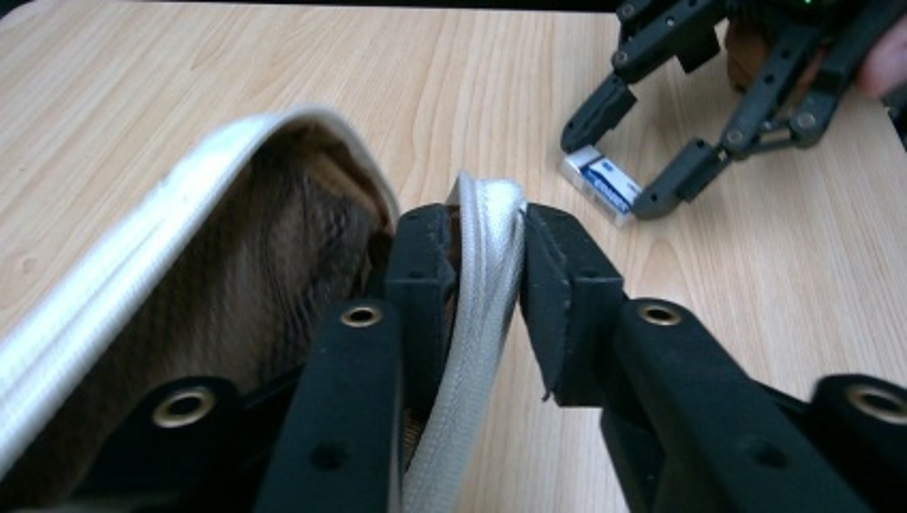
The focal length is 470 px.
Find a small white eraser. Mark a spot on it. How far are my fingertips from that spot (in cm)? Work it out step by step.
Where the fingertips would meet: at (495, 265), depth ≈ 11.2 cm
Small white eraser: at (593, 174), depth ≈ 21.9 cm
Ahead = object depth − fingertip depth = 21.9 − 11.2 = 10.7 cm
Right of the fingertips ≈ 5.6 cm
Down from the fingertips ≈ -4.1 cm
Distance = √(ahead² + right² + down²) = √(10.7² + 5.6² + (-4.1)²) = 12.8 cm
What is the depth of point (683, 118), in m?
0.251
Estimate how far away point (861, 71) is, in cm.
16.4
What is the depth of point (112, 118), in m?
0.283
